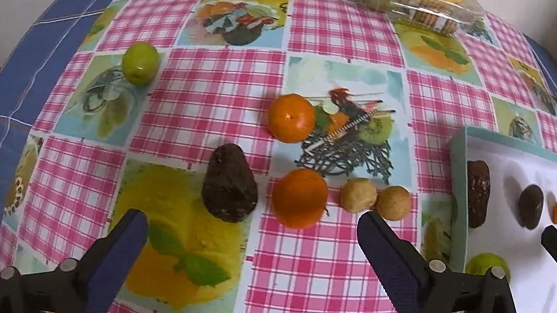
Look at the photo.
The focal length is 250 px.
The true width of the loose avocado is 3.7 cm.
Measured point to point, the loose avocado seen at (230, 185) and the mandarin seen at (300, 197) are 4.4 cm apart.
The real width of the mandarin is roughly 3.5 cm.
